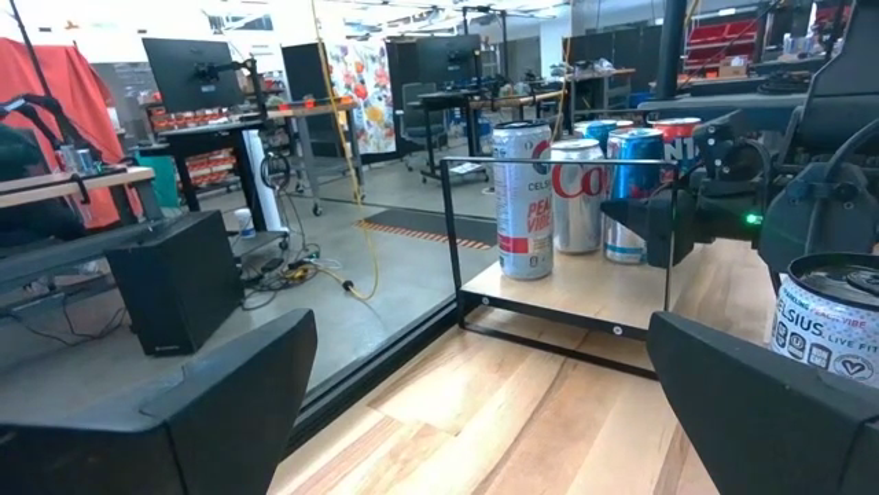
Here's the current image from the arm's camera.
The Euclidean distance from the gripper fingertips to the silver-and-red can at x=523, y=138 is 36 centimetres.
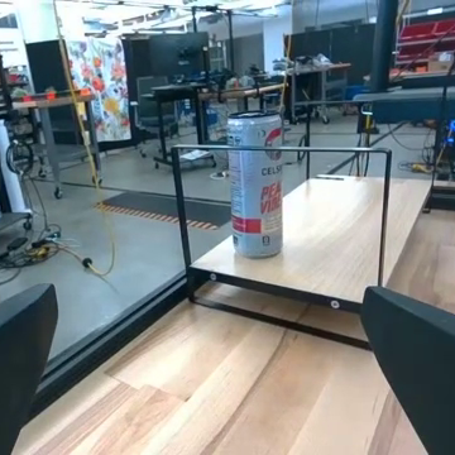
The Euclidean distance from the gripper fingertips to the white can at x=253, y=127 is 33 centimetres.
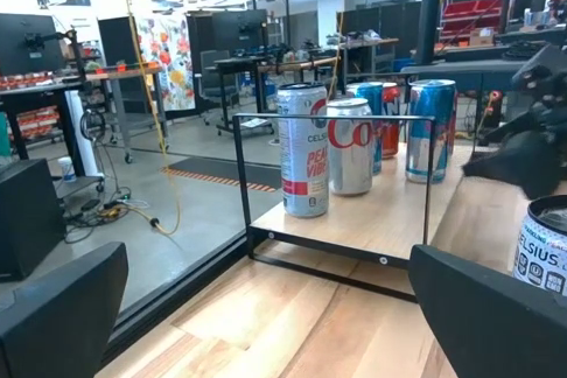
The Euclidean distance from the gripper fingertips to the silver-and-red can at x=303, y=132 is 34 centimetres.
